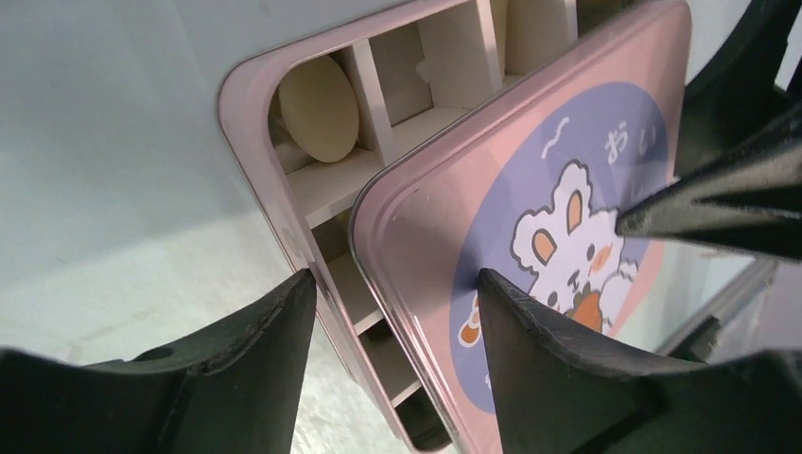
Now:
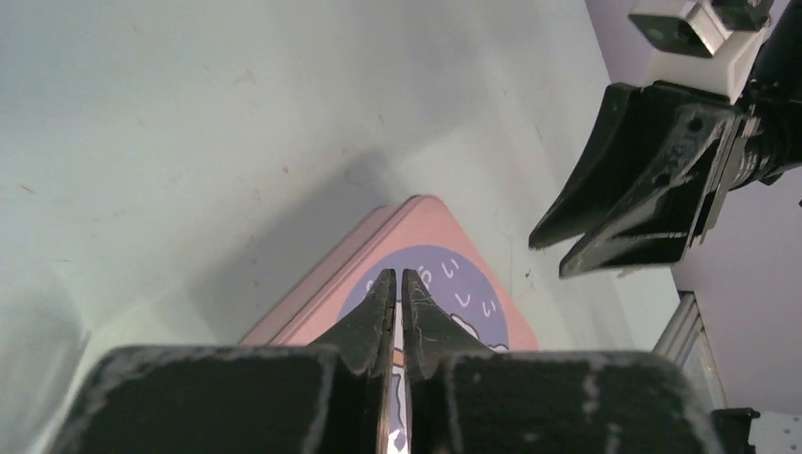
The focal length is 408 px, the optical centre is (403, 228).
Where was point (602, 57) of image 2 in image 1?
out of view
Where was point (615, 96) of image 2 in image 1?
moved
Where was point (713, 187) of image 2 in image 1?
out of view
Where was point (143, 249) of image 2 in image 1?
out of view
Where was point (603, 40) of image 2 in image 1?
out of view
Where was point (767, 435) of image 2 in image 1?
out of view
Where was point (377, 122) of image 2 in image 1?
out of view
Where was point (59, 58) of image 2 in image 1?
out of view
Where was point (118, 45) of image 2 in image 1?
out of view
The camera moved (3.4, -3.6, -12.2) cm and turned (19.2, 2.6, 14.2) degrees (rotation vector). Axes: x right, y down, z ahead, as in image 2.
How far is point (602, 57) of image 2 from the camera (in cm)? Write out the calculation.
Match in image 1: out of view, so can't triangulate
Depth: about 66.9 cm
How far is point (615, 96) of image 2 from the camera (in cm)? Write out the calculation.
Match in image 1: it moved, so can't triangulate
Depth: about 26.4 cm
